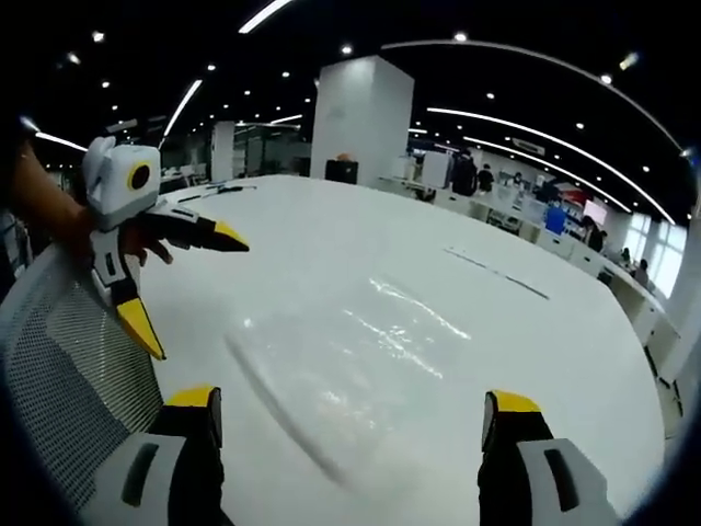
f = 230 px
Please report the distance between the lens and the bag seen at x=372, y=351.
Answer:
0.24 m.
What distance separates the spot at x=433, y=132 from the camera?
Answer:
4.79 m.
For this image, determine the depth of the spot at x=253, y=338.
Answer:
0.23 m.
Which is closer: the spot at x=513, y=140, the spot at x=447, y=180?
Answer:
The spot at x=447, y=180.
